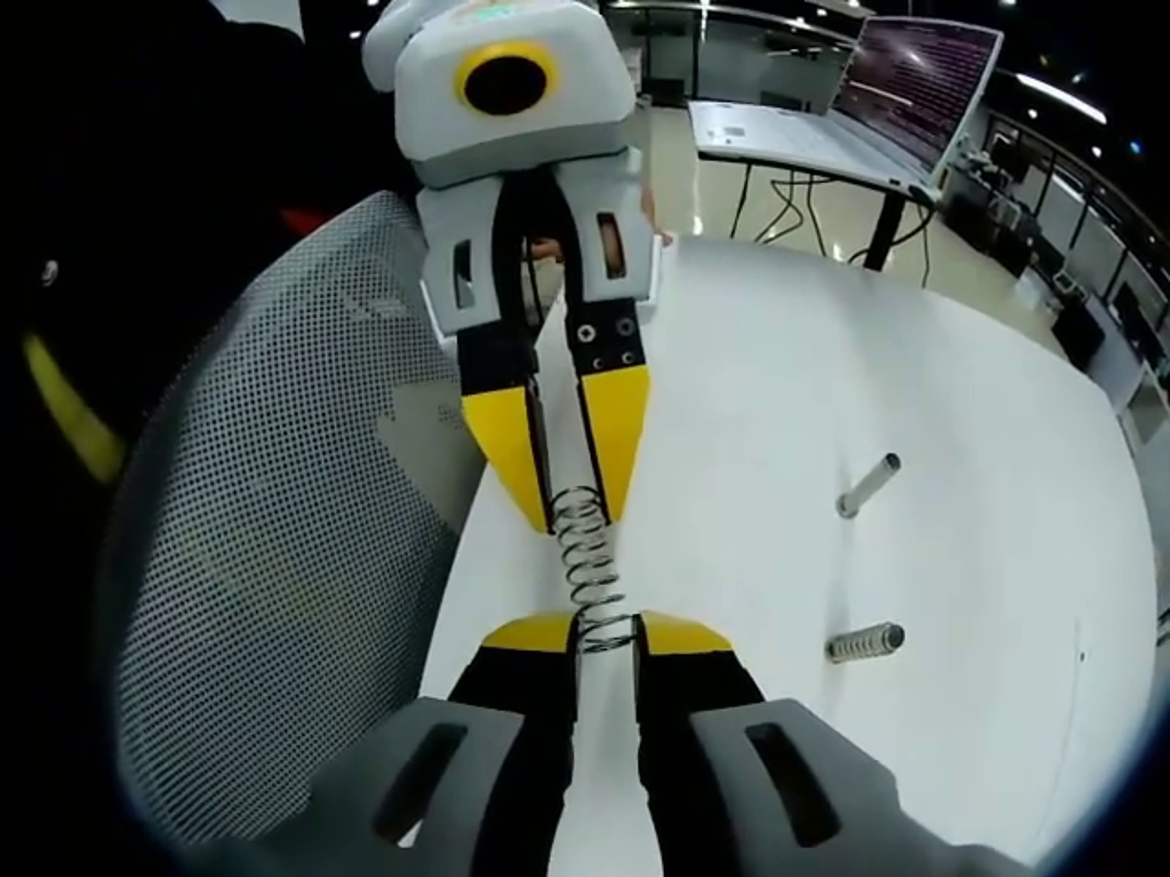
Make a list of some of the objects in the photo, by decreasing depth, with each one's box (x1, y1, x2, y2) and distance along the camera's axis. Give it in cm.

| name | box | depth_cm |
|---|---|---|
| metal rod | [835, 453, 901, 519] | 16.3 |
| metal rod | [826, 623, 905, 663] | 12.2 |

